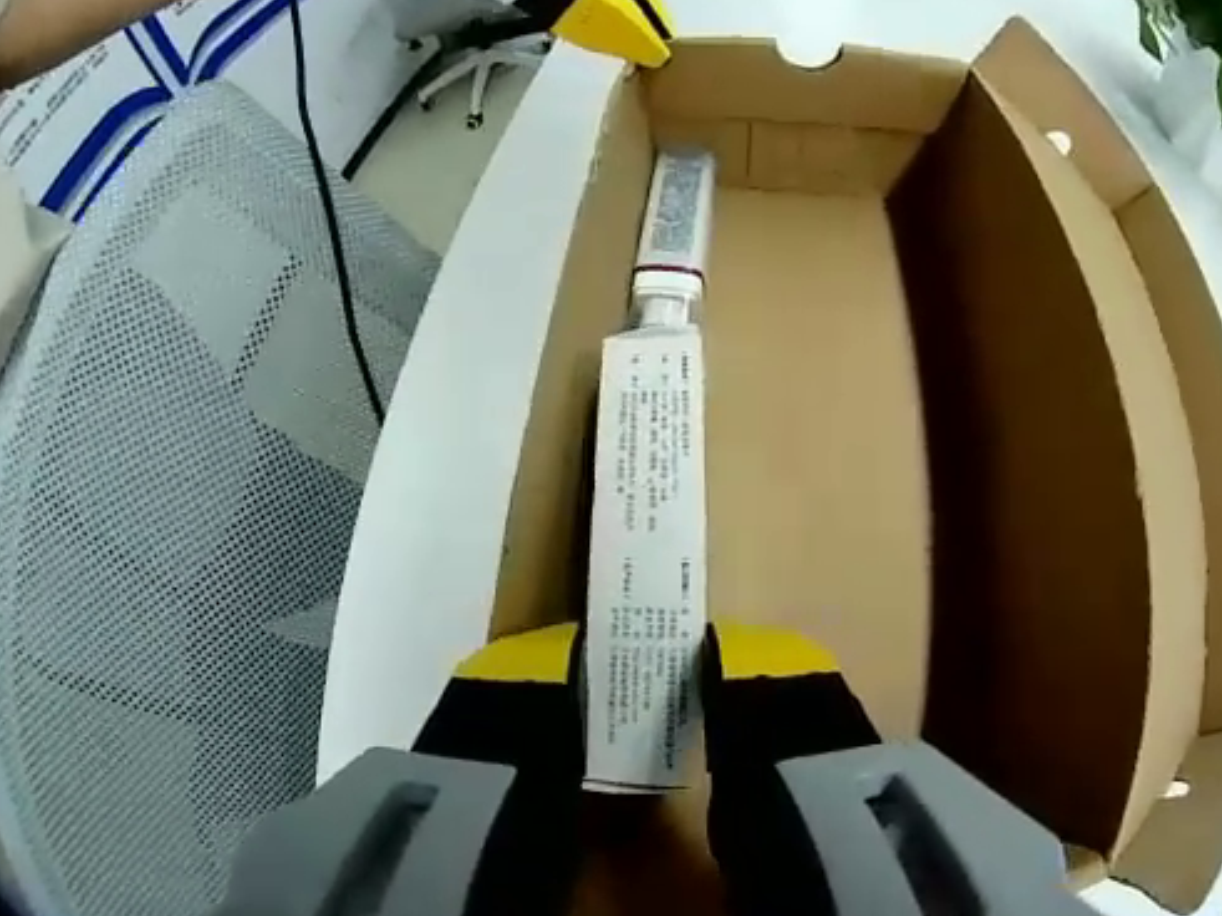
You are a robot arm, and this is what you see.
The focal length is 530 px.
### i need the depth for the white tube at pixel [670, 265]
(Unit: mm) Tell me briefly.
It's about 201 millimeters away.

